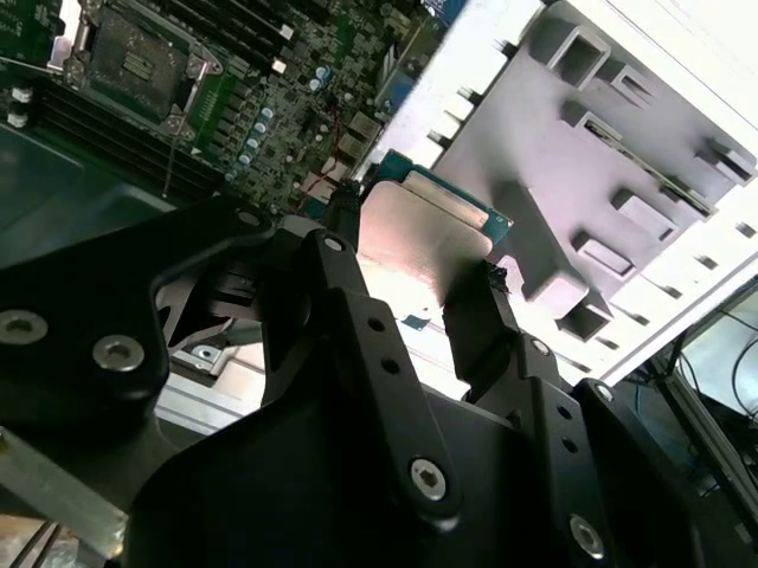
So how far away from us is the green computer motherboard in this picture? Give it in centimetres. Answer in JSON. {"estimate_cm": 33.8}
